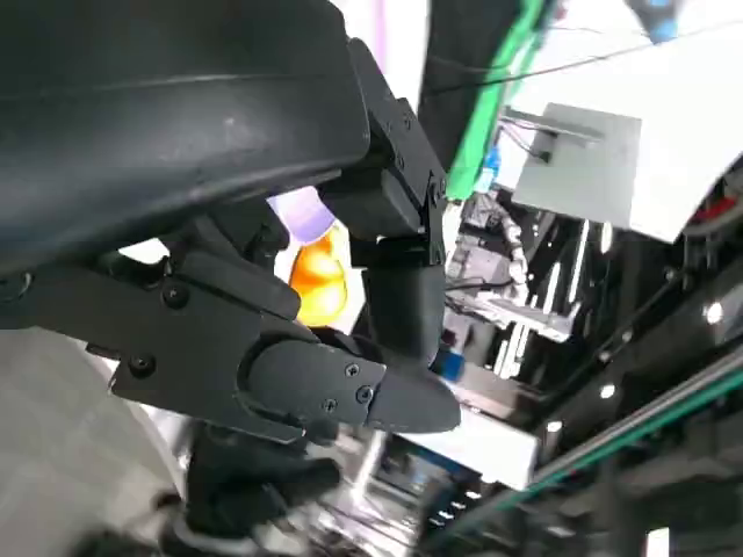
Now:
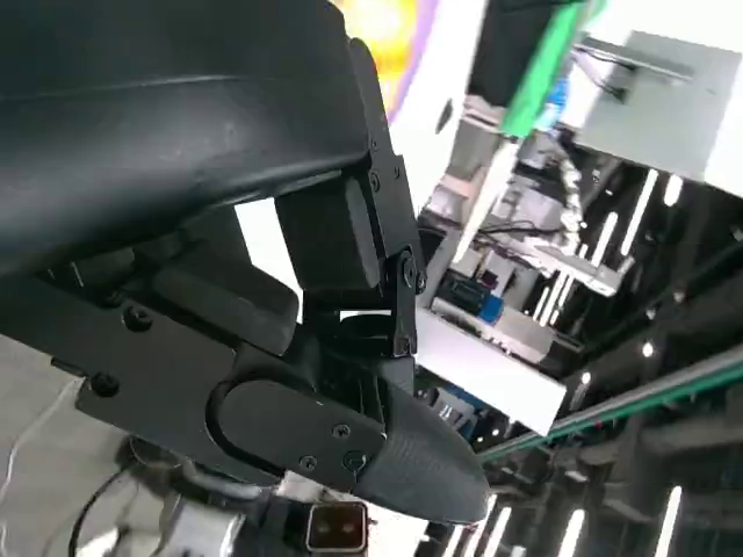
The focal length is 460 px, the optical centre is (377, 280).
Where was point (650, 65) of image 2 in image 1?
[566, 131]
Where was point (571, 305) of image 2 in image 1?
[530, 356]
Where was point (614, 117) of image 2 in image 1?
[543, 177]
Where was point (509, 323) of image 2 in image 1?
[472, 379]
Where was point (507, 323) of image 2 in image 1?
[470, 379]
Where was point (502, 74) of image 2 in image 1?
[440, 145]
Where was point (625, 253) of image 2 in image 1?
[572, 300]
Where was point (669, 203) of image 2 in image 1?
[603, 251]
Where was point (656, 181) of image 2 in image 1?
[589, 232]
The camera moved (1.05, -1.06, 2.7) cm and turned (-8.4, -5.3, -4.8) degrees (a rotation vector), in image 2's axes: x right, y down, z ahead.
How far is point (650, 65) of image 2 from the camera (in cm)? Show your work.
Match in image 1: (566, 131)
Lens distortion: small
Without the rotation = (566, 131) rotated by (8.4, 5.3, 4.8) degrees = (648, 64)
Disparity in x = 648 - 650 = -2 px, too small to triangulate
Estimated depth: about 133.9 cm
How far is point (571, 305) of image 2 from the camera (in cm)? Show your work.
Match in image 1: (530, 356)
Lens distortion: small
Without the rotation = (530, 356) rotated by (8.4, 5.3, 4.8) degrees = (572, 304)
Disparity in x = 572 - 571 = 1 px, too small to triangulate
Estimated depth: about 555.2 cm
